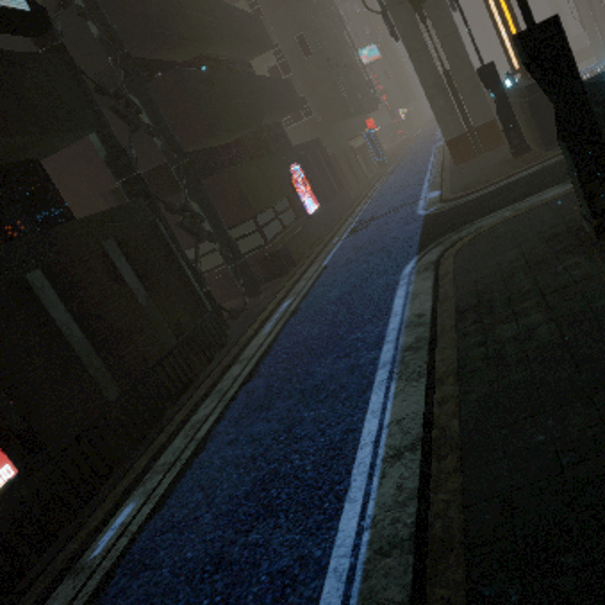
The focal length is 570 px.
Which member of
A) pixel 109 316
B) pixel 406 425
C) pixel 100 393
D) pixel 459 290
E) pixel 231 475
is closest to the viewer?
pixel 406 425

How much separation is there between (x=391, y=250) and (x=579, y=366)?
8860 millimetres

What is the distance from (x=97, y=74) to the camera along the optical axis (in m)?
17.4

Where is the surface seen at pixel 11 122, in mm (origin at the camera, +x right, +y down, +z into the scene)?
(-4483, -2892, 9897)

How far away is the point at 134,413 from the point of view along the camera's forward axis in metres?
9.66

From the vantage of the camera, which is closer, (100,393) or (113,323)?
(100,393)

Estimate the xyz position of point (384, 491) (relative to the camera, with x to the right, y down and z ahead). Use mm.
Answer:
(732, 1611, 4932)

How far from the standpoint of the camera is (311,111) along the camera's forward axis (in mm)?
33706

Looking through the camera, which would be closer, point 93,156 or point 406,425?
point 406,425

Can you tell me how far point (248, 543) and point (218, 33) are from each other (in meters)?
19.2

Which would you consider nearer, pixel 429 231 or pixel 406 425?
pixel 406 425

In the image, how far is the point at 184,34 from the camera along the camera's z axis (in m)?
17.6

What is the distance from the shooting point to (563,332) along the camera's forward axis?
5.69 meters

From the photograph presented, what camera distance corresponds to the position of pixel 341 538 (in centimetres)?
469

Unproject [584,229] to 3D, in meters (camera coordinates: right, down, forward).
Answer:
(4.36, -1.13, 8.16)

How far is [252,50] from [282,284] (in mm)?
14076

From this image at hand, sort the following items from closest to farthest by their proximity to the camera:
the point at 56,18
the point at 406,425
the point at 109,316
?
the point at 406,425
the point at 109,316
the point at 56,18

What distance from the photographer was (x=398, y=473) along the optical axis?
5058 millimetres

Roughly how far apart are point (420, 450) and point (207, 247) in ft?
46.3

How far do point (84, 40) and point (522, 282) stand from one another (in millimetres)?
14452

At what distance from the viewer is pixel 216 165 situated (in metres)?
19.4

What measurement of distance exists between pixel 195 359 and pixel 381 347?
4.70 m

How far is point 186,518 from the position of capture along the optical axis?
256 inches
